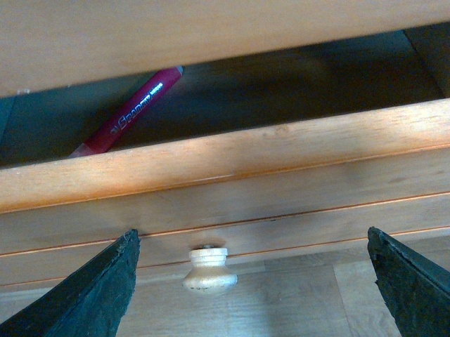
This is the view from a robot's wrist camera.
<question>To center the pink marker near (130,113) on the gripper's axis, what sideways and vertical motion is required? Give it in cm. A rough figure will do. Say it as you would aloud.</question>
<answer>eight centimetres to the left, zero centimetres up</answer>
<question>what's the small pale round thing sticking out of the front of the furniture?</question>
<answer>a drawer knob</answer>
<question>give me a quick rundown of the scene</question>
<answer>The camera looks down at a wooden drawer that's partly open, with a dark reddish-pink marker lying inside at the left. A light-coloured knob is on the drawer front, and the floor shows below it. Two dark gripper fingers come in from the lower corners.</answer>
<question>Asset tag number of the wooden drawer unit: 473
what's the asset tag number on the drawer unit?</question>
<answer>473</answer>
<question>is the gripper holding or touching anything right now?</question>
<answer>No, the gripper is open and empty.</answer>
